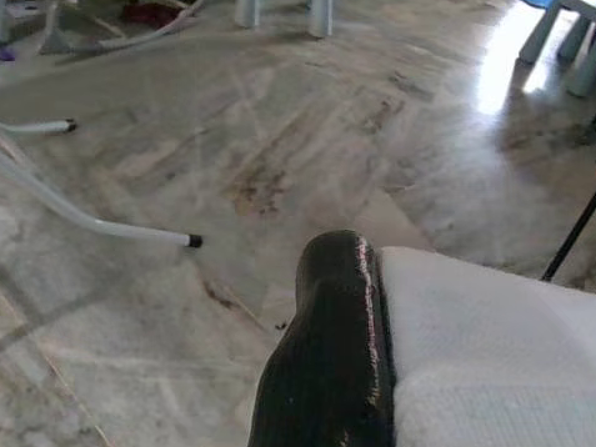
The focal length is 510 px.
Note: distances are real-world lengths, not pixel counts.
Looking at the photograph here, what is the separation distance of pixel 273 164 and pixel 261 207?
0.160 metres

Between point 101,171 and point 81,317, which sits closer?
point 81,317

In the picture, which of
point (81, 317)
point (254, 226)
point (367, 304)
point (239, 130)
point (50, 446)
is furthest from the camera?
point (239, 130)

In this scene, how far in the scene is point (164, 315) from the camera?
3.070ft

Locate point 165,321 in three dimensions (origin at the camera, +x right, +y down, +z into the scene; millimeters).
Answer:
(-235, 176, 926)

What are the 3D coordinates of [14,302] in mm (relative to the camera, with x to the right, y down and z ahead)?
(-494, 140, 925)

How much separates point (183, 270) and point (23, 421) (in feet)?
1.169

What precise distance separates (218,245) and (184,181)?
0.686 ft

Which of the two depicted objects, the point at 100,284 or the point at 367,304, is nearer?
the point at 367,304

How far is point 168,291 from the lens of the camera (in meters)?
0.971

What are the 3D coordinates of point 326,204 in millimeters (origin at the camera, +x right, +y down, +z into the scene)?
(69, -45, 1190)

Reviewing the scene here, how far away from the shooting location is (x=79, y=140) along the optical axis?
48.99 inches

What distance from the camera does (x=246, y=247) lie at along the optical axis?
1.067 m

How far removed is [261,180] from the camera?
1.220 metres

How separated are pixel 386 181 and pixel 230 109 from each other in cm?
47.8

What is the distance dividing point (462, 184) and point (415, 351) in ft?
4.330

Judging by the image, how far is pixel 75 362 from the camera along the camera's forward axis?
2.821ft

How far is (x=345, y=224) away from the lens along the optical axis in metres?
1.149

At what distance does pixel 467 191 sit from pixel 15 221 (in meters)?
1.030

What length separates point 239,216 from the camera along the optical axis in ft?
3.696

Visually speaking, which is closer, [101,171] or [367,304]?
[367,304]

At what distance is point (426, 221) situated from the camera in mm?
1190

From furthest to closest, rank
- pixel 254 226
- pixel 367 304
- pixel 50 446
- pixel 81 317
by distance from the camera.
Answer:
1. pixel 254 226
2. pixel 81 317
3. pixel 50 446
4. pixel 367 304
